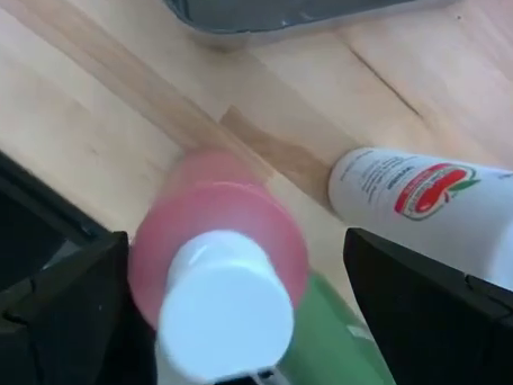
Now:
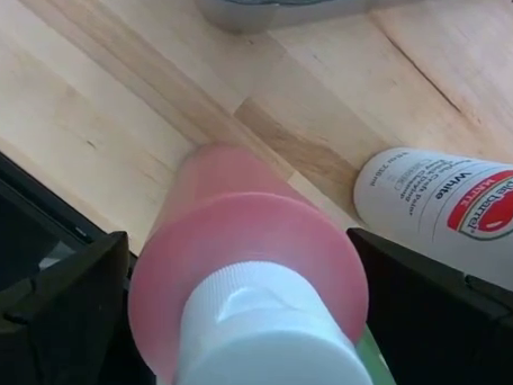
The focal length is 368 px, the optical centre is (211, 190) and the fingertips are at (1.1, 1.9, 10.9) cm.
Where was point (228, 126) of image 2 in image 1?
[215, 132]
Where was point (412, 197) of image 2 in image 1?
[370, 189]
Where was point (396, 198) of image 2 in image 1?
[359, 190]
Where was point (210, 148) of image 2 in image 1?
[198, 151]
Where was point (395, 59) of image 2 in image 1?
[360, 69]
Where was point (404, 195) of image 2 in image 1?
[364, 187]
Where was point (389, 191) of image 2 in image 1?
[354, 185]
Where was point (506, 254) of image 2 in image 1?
[433, 230]
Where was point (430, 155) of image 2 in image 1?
[389, 153]
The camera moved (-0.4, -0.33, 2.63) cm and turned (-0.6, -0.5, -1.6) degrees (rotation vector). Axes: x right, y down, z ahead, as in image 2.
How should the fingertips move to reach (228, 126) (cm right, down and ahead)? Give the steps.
Match in image 1: (215, 132)
Lens distortion: small
Without the rotation = (215, 132) rotated by (0.6, 0.5, 1.6) degrees = (220, 128)
Parallax in x = 220 - 228 = -8 px, too small to triangulate
Depth: about 19.9 cm
Right of the camera = (x - centre x) * depth / focal length = (228 - 211) * 19.9 / 368 = 0.9 cm
Down from the camera = (y - centre y) * depth / focal length = (126 - 190) * 19.9 / 368 = -3.5 cm
Offset = (right, down, depth) - fingertips = (0.9, -3.5, 19.9) - (1.1, 1.9, 10.9) = (-0.2, -5.4, 9.0) cm
Would the fingertips close on that exact spot? no
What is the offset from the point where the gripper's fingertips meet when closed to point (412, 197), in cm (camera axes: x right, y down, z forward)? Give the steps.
Match in image 1: (370, 189)
Lens distortion: small
Without the rotation = (370, 189) rotated by (0.6, 0.5, 1.6) degrees = (374, 190)
Parallax in x = 374 - 412 = -38 px
Pixels from centre = 374 - 211 = 163 px
Depth = (focal length * move right - pixels from centre * move ahead) / parallax = (368 * (-0.4) - 163 * 2.63) / (-38) = (-147.2 - 428.69) / (-38) = -575.89 / (-38) = 15.2 cm
Right of the camera = (x - centre x) * depth / focal length = (412 - 211) * 15.2 / 368 = 8.3 cm
Down from the camera = (y - centre y) * depth / focal length = (197 - 190) * 15.2 / 368 = 0.3 cm
Offset = (right, down, depth) - fingertips = (8.3, 0.3, 15.2) - (1.1, 1.9, 10.9) = (7.2, -1.6, 4.3) cm
Would the fingertips close on that exact spot? no
